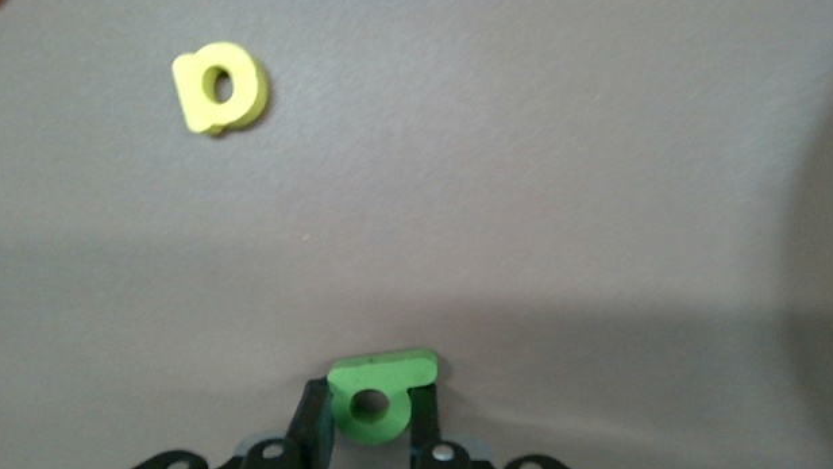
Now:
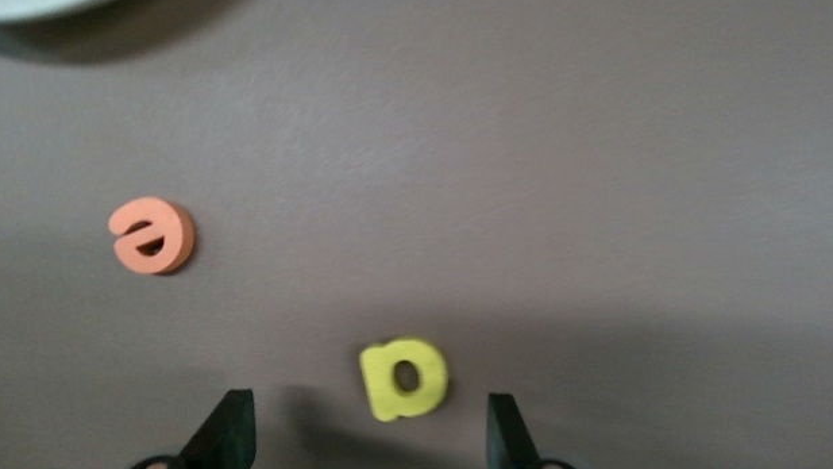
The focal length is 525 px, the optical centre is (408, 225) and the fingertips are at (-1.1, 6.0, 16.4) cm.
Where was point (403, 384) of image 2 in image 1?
[223, 98]
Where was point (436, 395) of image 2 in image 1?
[253, 98]
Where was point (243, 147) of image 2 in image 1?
out of view
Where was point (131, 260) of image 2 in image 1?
out of view
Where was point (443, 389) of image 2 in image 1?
[260, 92]
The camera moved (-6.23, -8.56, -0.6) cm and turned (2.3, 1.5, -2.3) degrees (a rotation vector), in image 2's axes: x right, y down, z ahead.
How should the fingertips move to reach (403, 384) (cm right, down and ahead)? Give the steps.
In image 1: (223, 98)
Lens distortion: small
Without the rotation = (223, 98) rotated by (-2.3, -1.5, 2.3) degrees = (214, 111)
Shift in y = 111 - 384 = -273 px
Pixels from centre = 111 - 225 = -114 px
Depth = (focal length * move down - pixels from centre * move ahead) / shift = (525 * (-8.56) - (-114) * (-0.6)) / (-273) = (-4494 - 68.4) / (-273) = -4562.4 / (-273) = 16.7 cm
Right of the camera = (x - centre x) * depth / focal length = (403 - 408) * 16.7 / 525 = -0.2 cm
Down from the camera = (y - centre y) * depth / focal length = (384 - 225) * 16.7 / 525 = 5.1 cm
Offset = (right, down, depth) - fingertips = (-0.2, 5.1, 16.7) - (-1.1, 6.0, 16.4) = (0.9, -0.9, 0.3) cm
Is that point where the fingertips would close? yes
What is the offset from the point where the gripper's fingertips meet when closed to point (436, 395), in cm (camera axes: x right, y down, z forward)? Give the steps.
In image 1: (253, 98)
Lens distortion: small
Without the rotation = (253, 98) rotated by (-2.3, -1.5, 2.3) degrees = (244, 113)
Shift in y = 113 - 395 = -282 px
Pixels from centre = 113 - 225 = -112 px
Depth = (focal length * move down - pixels from centre * move ahead) / shift = (525 * (-8.56) - (-112) * (-0.6)) / (-282) = (-4494 - 67.2) / (-282) = -4561.2 / (-282) = 16.2 cm
Right of the camera = (x - centre x) * depth / focal length = (436 - 408) * 16.2 / 525 = 0.9 cm
Down from the camera = (y - centre y) * depth / focal length = (395 - 225) * 16.2 / 525 = 5.2 cm
Offset = (right, down, depth) - fingertips = (0.9, 5.2, 16.2) - (-1.1, 6.0, 16.4) = (2.0, -0.8, -0.2) cm
Is that point where the fingertips would close? yes
